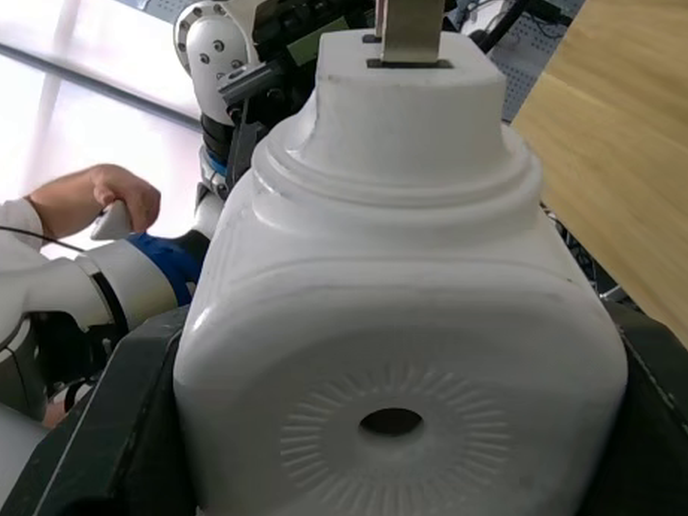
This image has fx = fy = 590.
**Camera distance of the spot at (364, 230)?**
The distance between the lens and the spot at (364, 230) is 7 cm.

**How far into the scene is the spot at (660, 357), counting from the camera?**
The depth of the spot at (660, 357) is 7 cm.

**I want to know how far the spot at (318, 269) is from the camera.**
The distance from the camera to the spot at (318, 269) is 6 cm.

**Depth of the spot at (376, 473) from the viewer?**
The spot at (376, 473) is at a depth of 8 cm.

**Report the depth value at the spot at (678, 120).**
The image puts the spot at (678, 120) at a depth of 45 cm.

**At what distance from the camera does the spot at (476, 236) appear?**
The estimated depth of the spot at (476, 236) from the camera is 7 cm.

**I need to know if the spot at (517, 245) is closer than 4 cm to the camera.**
no

